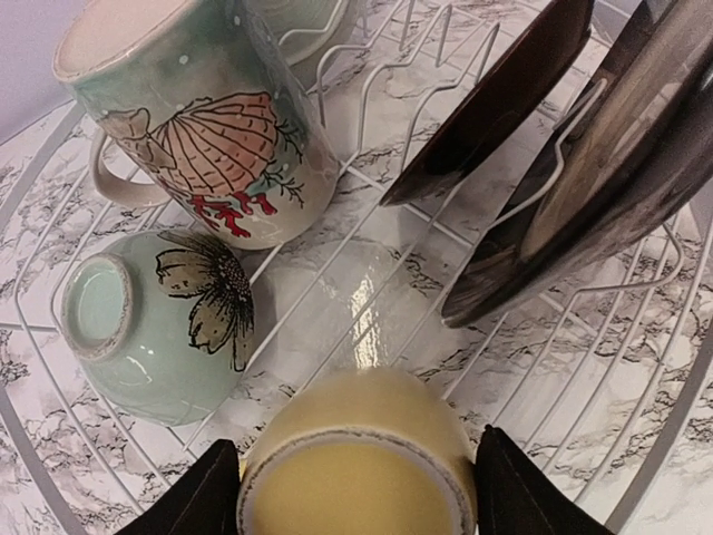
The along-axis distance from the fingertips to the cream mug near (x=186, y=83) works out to 5.8cm.
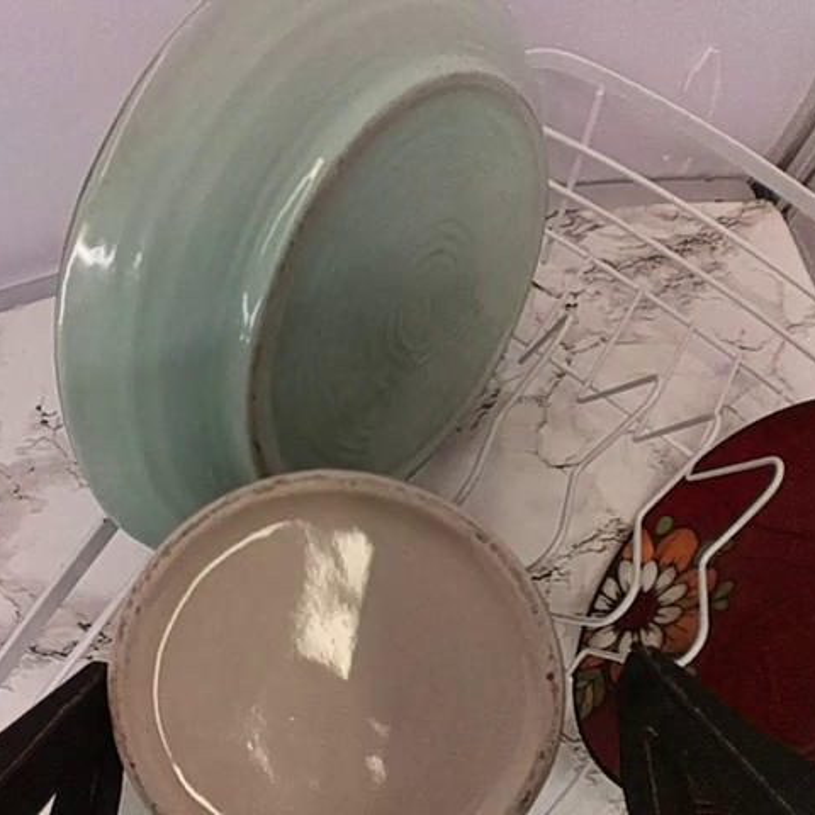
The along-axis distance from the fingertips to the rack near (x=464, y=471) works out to 15.9cm.
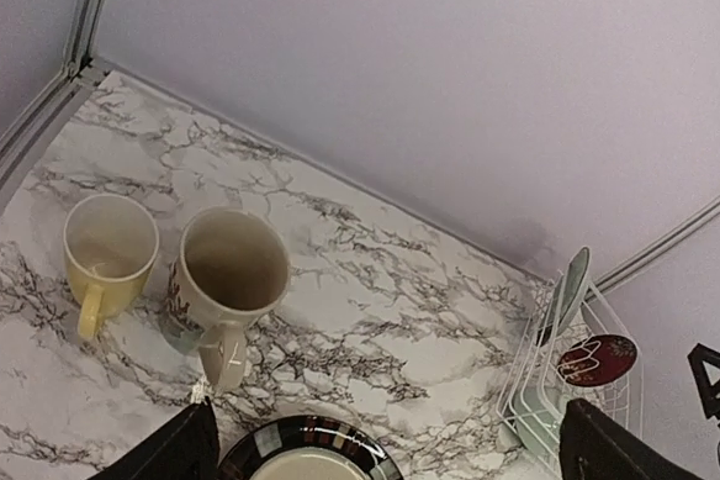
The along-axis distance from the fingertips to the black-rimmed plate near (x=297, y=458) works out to 15.9cm.
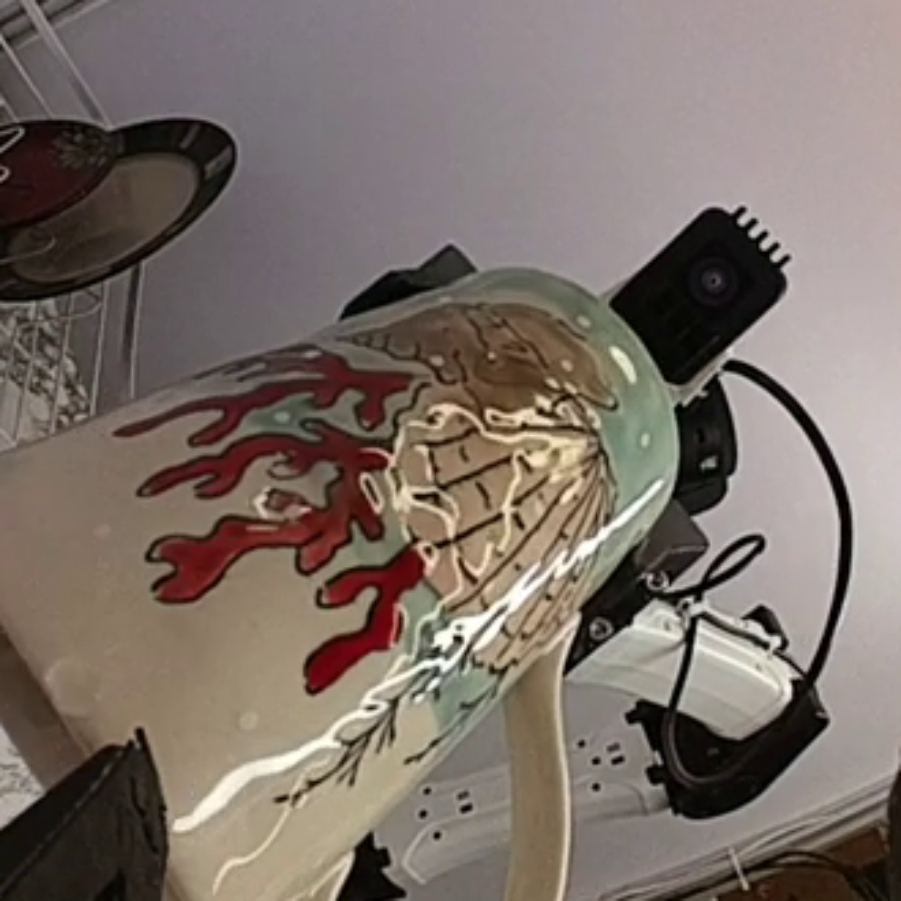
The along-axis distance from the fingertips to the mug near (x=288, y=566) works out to 3.3cm.
